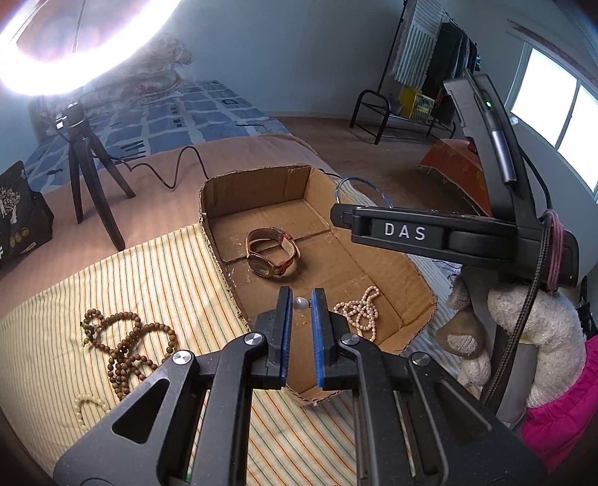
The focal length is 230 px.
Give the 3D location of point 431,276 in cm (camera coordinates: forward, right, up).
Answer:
(31.3, 20.7, -6.3)

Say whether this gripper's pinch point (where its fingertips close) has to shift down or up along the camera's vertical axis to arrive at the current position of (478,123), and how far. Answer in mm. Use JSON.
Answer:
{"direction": "up", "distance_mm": 90}

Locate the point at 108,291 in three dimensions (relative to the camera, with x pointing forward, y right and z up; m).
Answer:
(0.192, -0.220, -0.064)

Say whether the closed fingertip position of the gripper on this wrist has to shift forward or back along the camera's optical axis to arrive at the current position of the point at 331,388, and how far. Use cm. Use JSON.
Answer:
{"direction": "back", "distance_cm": 6.4}

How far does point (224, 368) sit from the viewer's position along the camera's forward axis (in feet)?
0.205

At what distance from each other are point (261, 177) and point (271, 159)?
0.169 metres

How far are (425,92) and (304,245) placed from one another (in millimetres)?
2418

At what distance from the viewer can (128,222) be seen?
0.273 metres

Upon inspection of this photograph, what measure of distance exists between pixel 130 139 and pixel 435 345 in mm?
790

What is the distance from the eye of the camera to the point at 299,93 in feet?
5.146

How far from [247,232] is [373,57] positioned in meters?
2.149

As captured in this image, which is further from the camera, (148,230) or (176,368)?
(148,230)

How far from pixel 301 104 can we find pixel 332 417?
1929mm

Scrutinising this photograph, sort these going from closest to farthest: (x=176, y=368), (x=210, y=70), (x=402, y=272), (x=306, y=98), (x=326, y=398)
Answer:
(x=176, y=368)
(x=326, y=398)
(x=402, y=272)
(x=210, y=70)
(x=306, y=98)

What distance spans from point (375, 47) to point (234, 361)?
2.310m

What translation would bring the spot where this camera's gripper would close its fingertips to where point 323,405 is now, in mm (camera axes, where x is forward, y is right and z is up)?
(39, 22, -122)

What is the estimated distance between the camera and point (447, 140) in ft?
4.198

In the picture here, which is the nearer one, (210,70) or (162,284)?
(162,284)

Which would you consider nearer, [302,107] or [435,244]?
[435,244]

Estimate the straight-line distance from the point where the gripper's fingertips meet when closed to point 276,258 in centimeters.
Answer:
14.5

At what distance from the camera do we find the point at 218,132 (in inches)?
21.17

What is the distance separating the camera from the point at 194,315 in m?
0.205

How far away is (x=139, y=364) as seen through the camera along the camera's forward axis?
154mm

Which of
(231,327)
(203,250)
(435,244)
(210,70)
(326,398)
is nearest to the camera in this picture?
(435,244)

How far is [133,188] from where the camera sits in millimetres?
323

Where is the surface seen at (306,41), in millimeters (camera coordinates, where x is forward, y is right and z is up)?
(1237, 53, 1413)

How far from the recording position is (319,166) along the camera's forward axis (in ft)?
1.592
